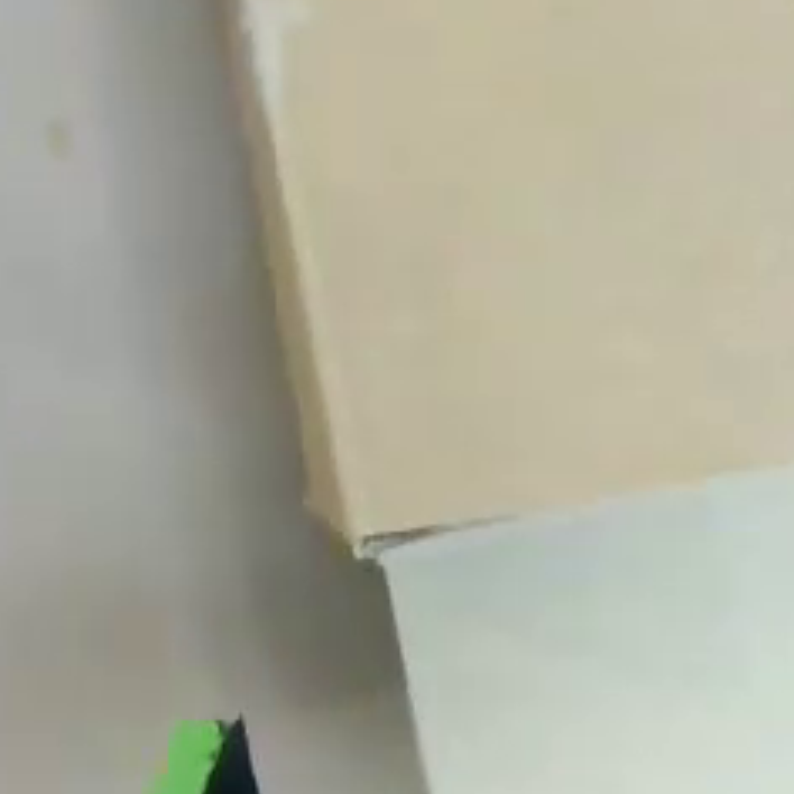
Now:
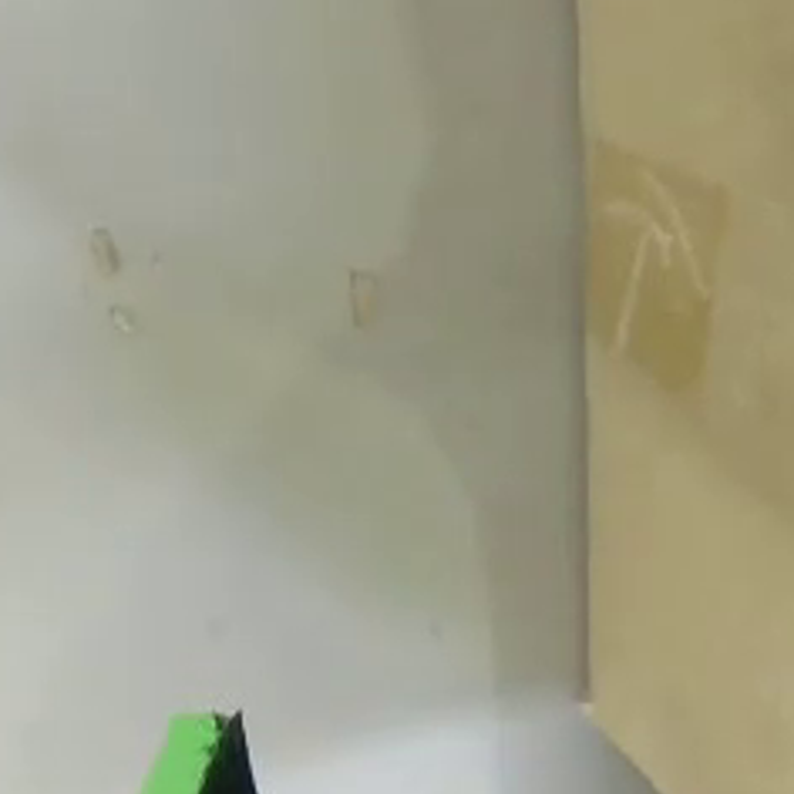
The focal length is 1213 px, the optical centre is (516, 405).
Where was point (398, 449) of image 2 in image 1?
[105, 253]
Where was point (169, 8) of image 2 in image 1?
out of view
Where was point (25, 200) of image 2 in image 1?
out of view
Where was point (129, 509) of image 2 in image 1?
out of view
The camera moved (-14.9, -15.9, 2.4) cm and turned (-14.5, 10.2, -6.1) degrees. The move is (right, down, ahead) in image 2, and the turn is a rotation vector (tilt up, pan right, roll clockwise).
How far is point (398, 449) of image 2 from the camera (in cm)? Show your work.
Same point in image 1: (105, 253)
Lens distortion: too large to triangulate
Depth: about 28.4 cm
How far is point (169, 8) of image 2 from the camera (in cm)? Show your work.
Same point in image 1: out of view, so can't triangulate
Depth: about 23.0 cm
